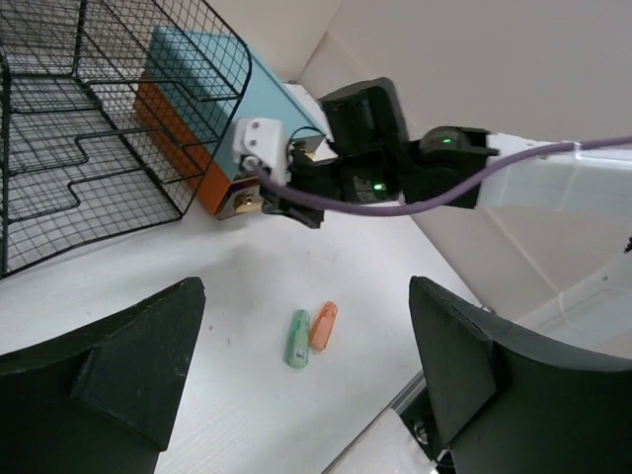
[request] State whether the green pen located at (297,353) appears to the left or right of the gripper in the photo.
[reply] left
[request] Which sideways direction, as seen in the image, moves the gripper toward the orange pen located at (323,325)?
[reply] right
